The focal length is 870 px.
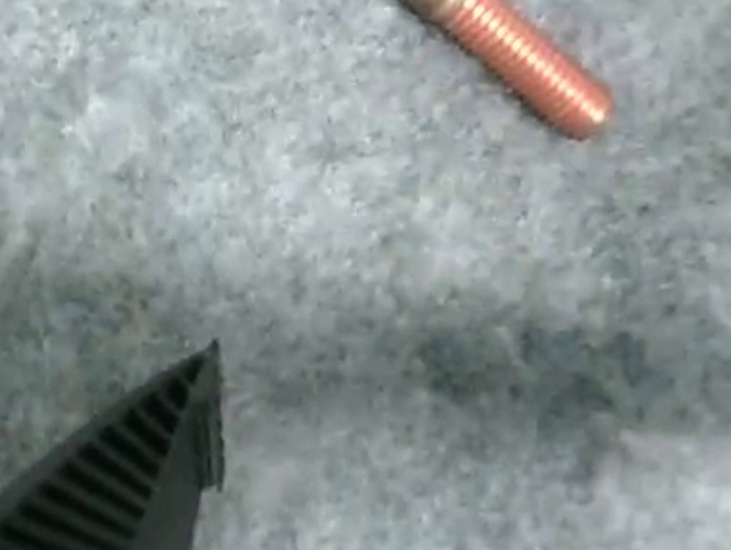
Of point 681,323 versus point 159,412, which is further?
point 681,323

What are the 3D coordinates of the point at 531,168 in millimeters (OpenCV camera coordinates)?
(26, -17, 140)

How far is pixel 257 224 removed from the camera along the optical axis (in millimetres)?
136

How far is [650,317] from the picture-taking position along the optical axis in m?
0.141

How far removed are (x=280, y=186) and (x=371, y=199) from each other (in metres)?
0.014

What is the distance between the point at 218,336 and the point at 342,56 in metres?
0.048

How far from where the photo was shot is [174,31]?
0.133 m

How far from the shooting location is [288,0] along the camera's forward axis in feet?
0.445

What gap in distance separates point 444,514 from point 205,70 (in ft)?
0.257

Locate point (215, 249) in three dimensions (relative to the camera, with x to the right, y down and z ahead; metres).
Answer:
(-0.024, -0.004, 0.135)

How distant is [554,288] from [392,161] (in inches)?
1.26

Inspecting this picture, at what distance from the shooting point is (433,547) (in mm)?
138

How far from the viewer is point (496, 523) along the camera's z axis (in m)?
0.139

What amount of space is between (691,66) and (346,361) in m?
0.071

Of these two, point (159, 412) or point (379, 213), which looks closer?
point (159, 412)

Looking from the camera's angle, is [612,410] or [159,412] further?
[612,410]

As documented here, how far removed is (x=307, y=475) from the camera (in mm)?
137

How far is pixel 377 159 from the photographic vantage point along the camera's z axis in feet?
0.452

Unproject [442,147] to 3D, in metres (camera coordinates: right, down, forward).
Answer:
(0.012, -0.020, 0.139)

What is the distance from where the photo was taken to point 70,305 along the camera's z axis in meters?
0.133
